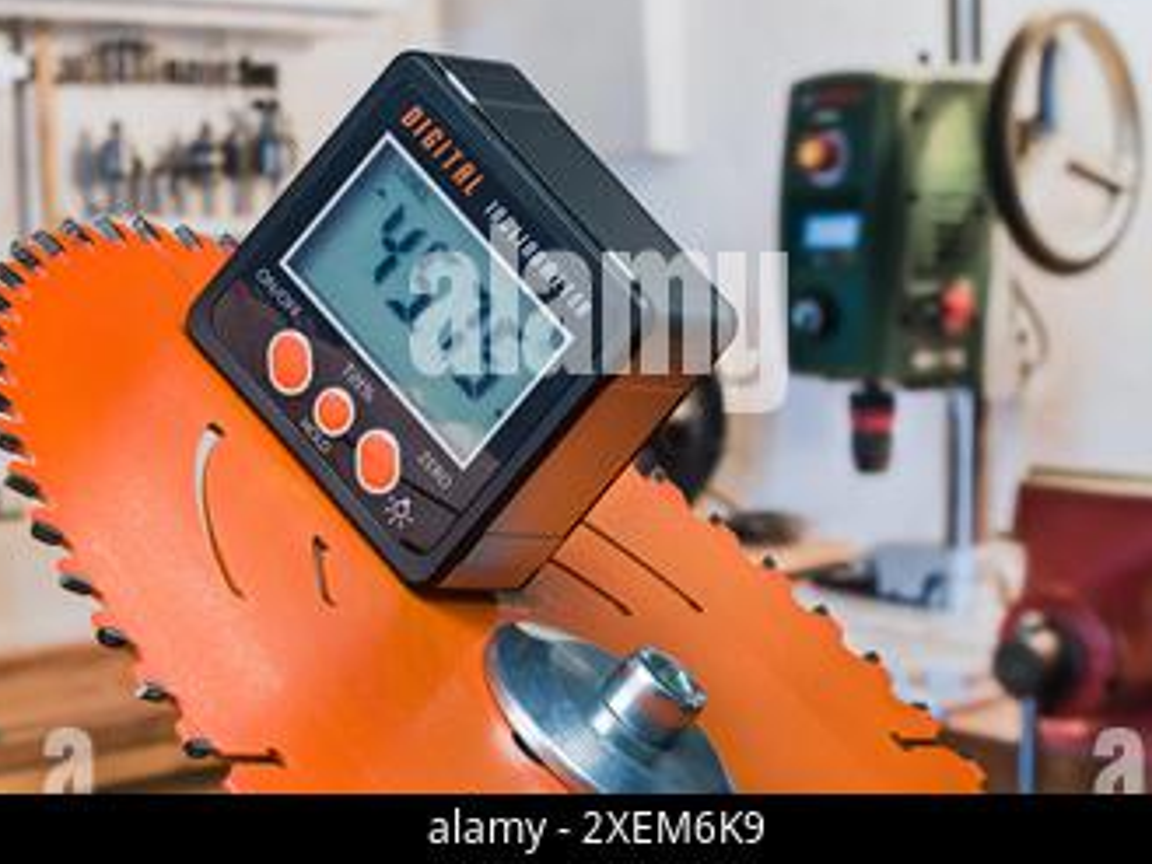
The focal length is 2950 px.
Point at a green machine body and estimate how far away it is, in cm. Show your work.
Location: (887, 229)
Endpoints: (880, 75), (898, 386)
Span in the image = sqrt((898 - 880)**2 + (386 - 75)**2) = 312 px
Actual span ~ 29.1 cm
Depth = focal length * actual span / span in the image = 2950 * 29.1 / 312 = 275.1 cm
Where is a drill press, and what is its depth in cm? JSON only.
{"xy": [936, 229], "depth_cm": 275.8}
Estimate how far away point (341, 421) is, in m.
0.827
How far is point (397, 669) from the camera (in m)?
0.800
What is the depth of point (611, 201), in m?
0.809
